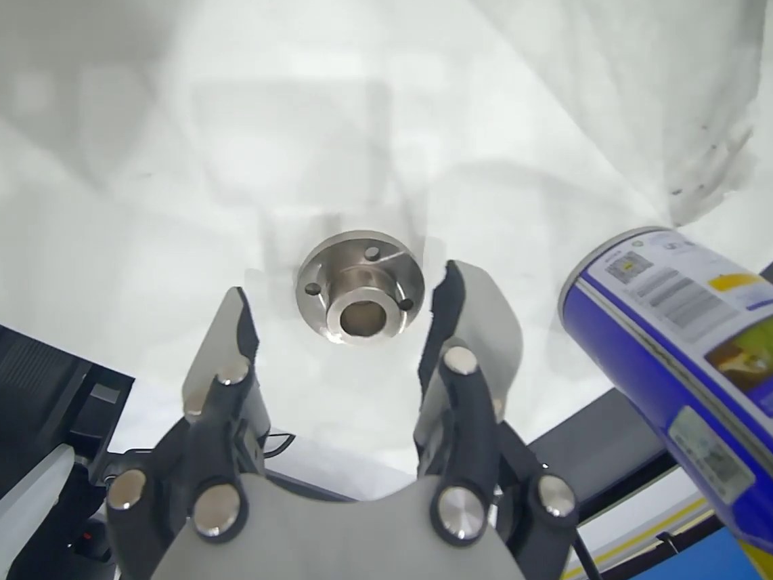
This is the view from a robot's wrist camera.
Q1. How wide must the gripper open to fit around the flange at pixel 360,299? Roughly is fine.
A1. approx. 0.05 meters

